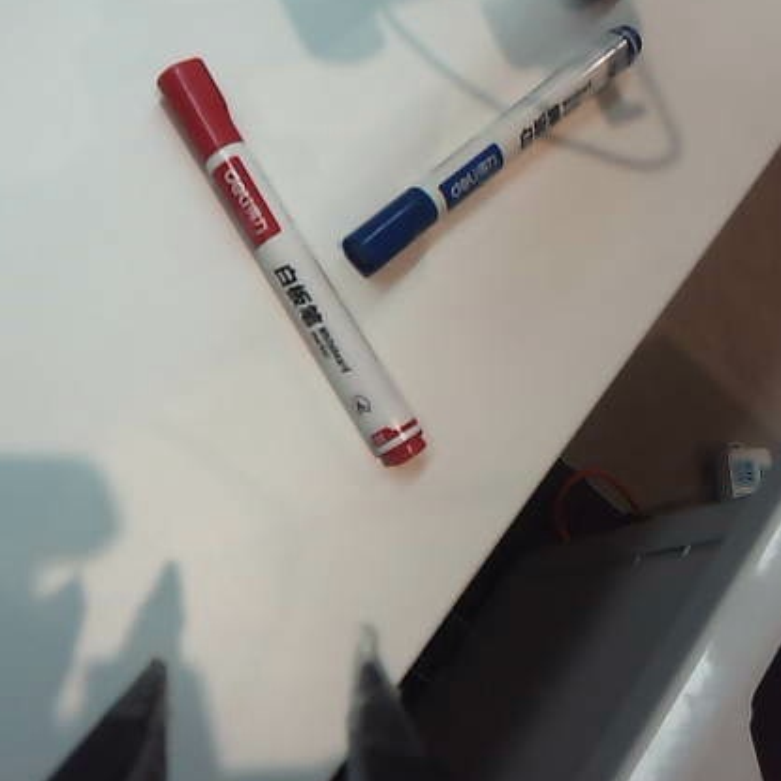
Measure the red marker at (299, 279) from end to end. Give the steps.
Physical size ≈ 14.3 cm
Edges: (172, 67), (407, 459)
Size in the image = √((407 - 172)² + (459 - 67)²) = 457 px
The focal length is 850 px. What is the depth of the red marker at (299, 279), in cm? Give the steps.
Distance = focal length × physical size / size in the image = 850 × 14.3 / 457 = 26.6 cm
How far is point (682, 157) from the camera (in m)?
0.328
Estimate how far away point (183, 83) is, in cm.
26.8
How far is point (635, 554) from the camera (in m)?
0.662
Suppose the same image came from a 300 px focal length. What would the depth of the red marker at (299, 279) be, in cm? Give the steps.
Distance = focal length × physical size / size in the image = 300 × 14.3 / 457 = 9.4 cm
